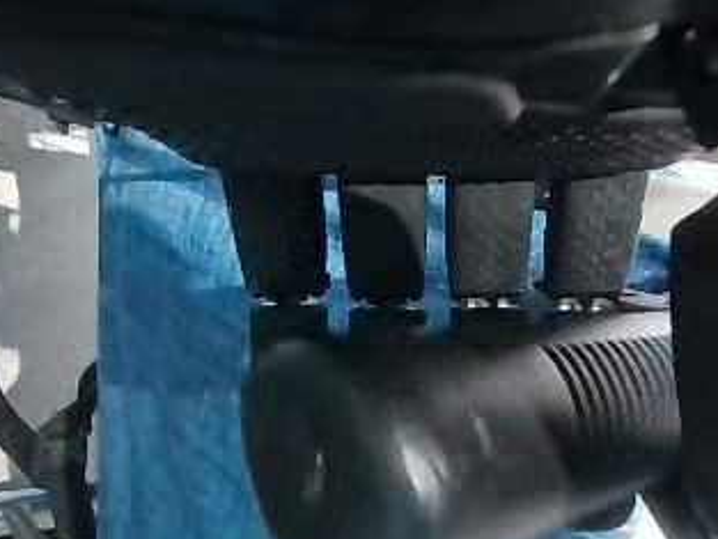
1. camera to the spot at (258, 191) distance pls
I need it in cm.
13 cm
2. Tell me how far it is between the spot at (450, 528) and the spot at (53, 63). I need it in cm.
7 cm
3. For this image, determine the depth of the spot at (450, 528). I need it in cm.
9 cm
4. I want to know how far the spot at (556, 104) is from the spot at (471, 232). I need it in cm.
6 cm
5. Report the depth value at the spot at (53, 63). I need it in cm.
6 cm
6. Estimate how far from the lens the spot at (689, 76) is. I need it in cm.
6 cm
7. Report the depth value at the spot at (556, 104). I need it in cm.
7 cm
